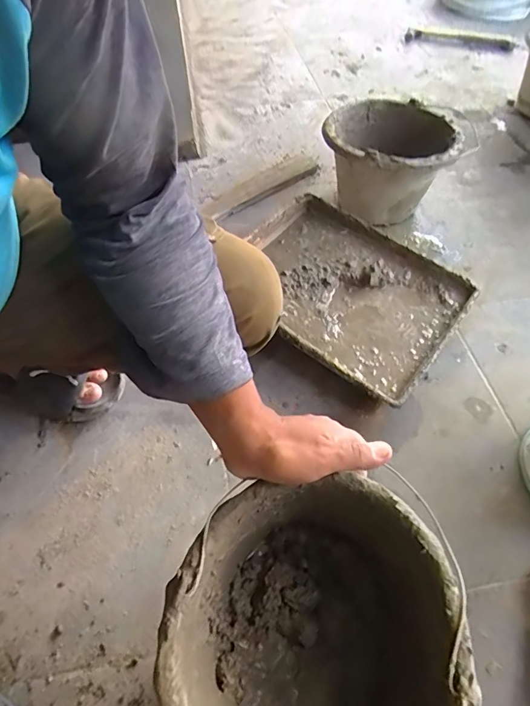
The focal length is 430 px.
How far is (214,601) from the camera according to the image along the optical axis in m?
0.385

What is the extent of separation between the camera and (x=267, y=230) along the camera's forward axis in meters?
0.739

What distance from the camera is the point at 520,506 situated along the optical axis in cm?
54.1

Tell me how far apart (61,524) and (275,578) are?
11.09 inches

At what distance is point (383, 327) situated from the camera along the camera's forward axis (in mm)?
675

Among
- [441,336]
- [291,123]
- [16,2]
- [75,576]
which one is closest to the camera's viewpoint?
[16,2]

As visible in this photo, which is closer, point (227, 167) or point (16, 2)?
point (16, 2)

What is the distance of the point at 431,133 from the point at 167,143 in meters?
0.711

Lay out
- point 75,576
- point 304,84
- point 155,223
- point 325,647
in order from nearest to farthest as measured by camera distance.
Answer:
point 155,223, point 325,647, point 75,576, point 304,84

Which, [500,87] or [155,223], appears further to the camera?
[500,87]

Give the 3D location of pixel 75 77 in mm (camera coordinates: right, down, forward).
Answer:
(-101, -147, 230)

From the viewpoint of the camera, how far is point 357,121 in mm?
868

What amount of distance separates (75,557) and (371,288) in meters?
0.575

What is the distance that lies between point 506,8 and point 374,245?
133.6 cm

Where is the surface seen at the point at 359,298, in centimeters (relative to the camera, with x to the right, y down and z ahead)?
(15.6, -9.1, 71.2)

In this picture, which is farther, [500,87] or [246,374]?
[500,87]

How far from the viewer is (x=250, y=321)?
40.5 cm

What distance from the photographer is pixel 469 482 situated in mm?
555

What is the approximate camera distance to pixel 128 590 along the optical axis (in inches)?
19.27

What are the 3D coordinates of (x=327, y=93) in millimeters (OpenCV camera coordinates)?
(179, -743, 1229)

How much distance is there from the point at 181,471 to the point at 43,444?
0.202 metres

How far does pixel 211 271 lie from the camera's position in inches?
14.14

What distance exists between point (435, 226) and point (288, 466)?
2.302ft
